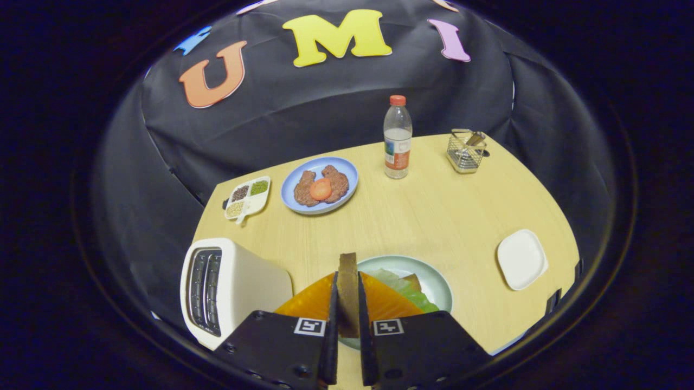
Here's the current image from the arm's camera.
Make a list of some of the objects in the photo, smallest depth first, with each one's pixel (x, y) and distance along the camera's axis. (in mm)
1. light green plate: [434, 285]; 228 mm
2. clear plastic bottle: [398, 130]; 334 mm
3. metal wire basket: [464, 157]; 396 mm
4. tomato slice: [320, 190]; 416 mm
5. white divided tray: [251, 205]; 424 mm
6. cooked meat patty: [301, 191]; 432 mm
7. cooked meat patty: [339, 182]; 438 mm
8. blue plate: [316, 165]; 505 mm

